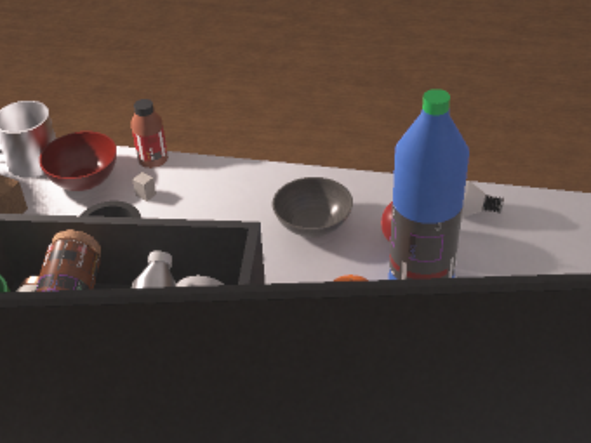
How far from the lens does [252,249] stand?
116.1cm

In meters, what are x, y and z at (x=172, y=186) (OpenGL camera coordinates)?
(-0.197, 0.056, -1.453)

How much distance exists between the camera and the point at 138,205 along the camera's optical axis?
1421 mm

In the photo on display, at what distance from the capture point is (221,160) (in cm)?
149.9

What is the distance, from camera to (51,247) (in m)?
1.16

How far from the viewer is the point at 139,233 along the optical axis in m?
1.22

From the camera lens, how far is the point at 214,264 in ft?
4.08

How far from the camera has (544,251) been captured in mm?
1312

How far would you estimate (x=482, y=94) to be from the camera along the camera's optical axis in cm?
271.3

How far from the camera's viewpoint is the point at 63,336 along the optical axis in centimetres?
68.4

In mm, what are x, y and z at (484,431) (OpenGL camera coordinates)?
(159, -178, -770)
